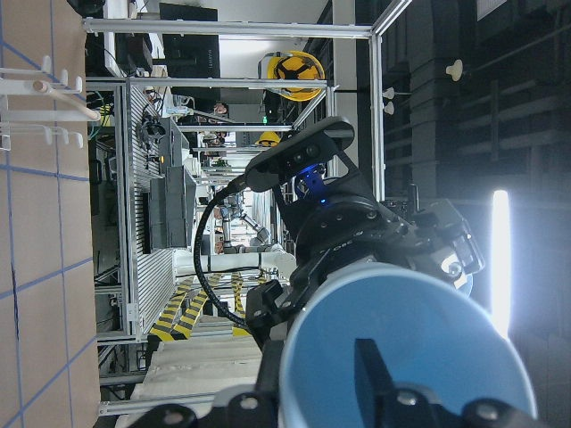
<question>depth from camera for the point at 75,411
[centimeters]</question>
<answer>Approximately 108.4 cm</answer>
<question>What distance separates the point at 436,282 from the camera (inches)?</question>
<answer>Approximately 6.9 in</answer>
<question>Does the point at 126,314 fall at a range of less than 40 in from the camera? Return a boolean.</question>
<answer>False</answer>
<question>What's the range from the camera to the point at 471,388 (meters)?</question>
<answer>Approximately 0.171 m</answer>
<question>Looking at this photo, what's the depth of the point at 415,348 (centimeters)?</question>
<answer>Approximately 18.0 cm</answer>
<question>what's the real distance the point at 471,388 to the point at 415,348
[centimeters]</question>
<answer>Approximately 2.6 cm</answer>
